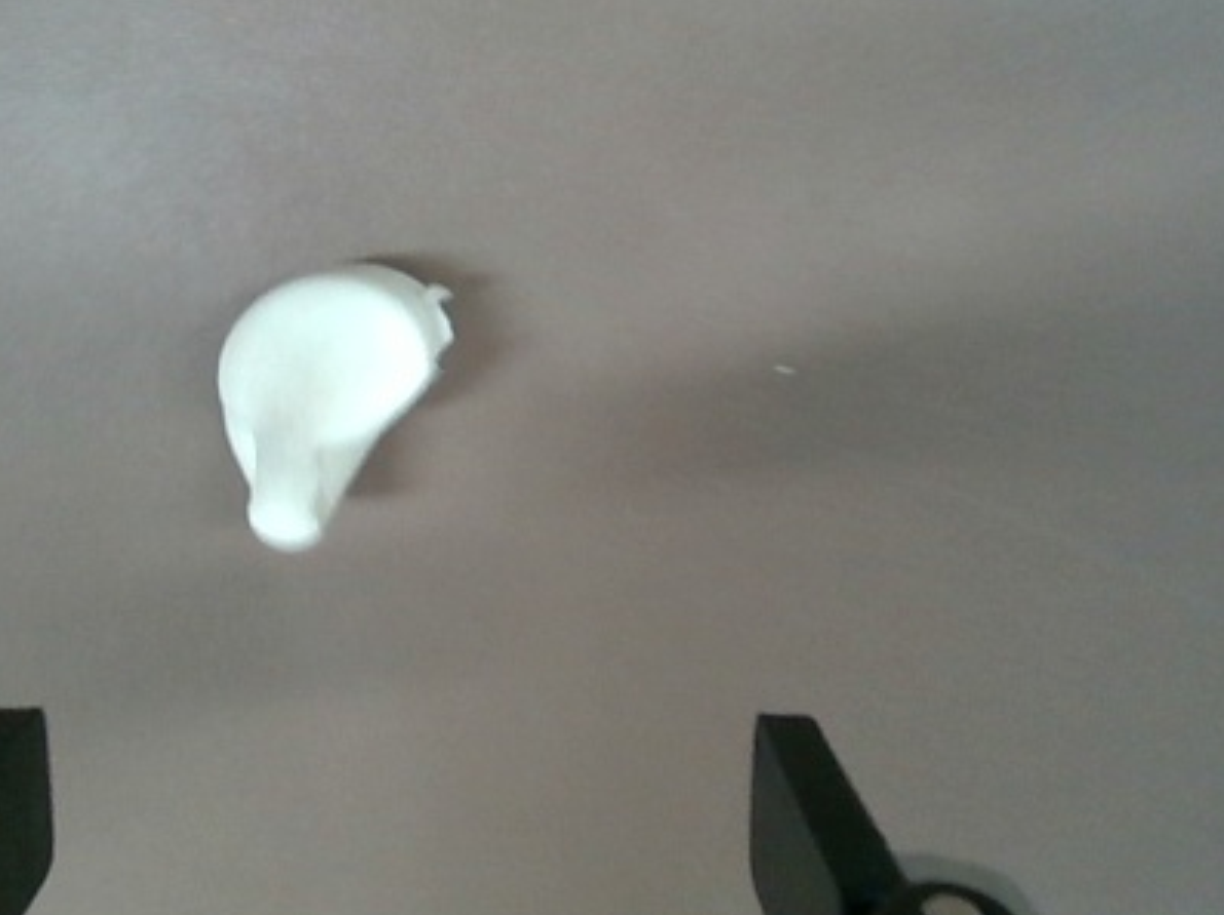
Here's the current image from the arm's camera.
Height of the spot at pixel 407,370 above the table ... 2.7cm
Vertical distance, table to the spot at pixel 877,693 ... 0.0cm
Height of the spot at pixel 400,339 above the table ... 2.6cm
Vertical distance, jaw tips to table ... 12.8cm
